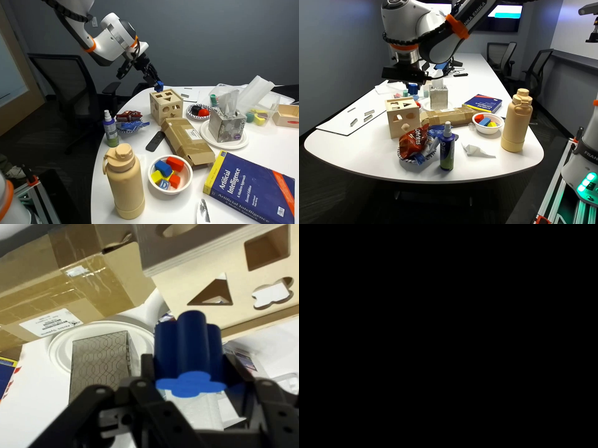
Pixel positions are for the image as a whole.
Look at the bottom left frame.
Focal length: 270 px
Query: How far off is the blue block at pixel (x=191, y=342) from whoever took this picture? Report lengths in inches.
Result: 5.9 in.
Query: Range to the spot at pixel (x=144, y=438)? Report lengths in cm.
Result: It's 10.6 cm away.
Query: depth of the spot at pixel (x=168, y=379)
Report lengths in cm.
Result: 14.6 cm.
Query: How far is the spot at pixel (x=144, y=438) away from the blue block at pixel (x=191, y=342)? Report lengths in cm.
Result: About 6.2 cm.
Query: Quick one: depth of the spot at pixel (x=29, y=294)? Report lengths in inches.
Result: I'd estimate 12.4 in.
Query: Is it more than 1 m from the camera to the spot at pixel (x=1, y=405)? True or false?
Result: false
